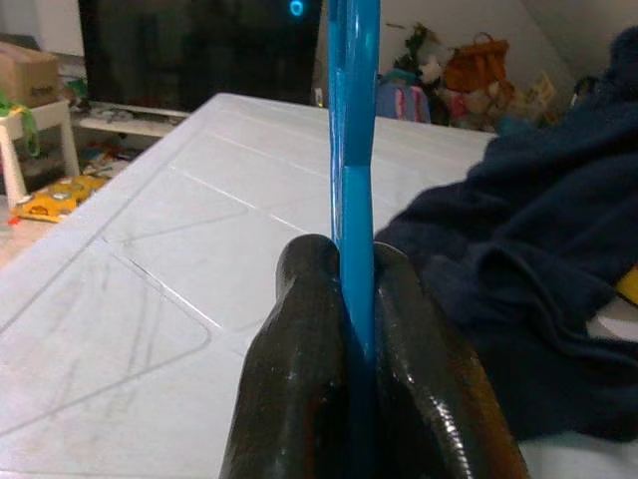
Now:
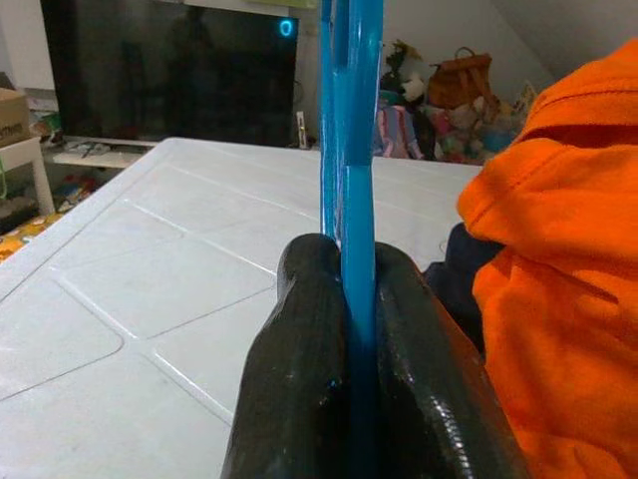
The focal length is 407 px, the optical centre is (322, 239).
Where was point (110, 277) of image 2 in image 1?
[216, 177]
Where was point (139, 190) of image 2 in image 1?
[211, 127]
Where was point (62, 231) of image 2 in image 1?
[164, 147]
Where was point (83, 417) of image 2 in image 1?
[237, 244]
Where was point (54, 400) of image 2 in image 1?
[213, 234]
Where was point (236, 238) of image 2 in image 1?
[304, 163]
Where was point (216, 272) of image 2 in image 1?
[297, 181]
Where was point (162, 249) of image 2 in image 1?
[249, 165]
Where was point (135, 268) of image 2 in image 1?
[233, 174]
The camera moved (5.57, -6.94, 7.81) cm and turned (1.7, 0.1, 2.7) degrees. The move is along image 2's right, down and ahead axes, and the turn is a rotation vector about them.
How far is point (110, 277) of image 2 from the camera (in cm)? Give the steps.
Same point in image 1: (216, 177)
Lens distortion: small
With the camera's turn undone = (216, 177) rotated by (-1.7, -0.1, -2.7) degrees = (213, 194)
Disparity in x = 213 - 110 = 103 px
Pixels from centre = 213 - 322 = -109 px
Depth = (focal length · move right - pixels from centre · move ahead) / disparity = (407 · 5.57 - (-109) · 7.81) / 103 = (2266.99 - (-851.29)) / 103 = 3118.28 / 103 = 30.3 cm
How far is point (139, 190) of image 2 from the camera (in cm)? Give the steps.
Same point in image 1: (211, 127)
Lens distortion: small
With the camera's turn undone = (211, 127) rotated by (-1.7, -0.1, -2.7) degrees = (206, 145)
Disparity in x = 206 - 139 = 67 px
Pixels from centre = 206 - 322 = -116 px
Depth = (focal length · move right - pixels from centre · move ahead) / disparity = (407 · 5.57 - (-116) · 7.81) / 67 = (2266.99 - (-905.96)) / 67 = 3172.95 / 67 = 47.4 cm
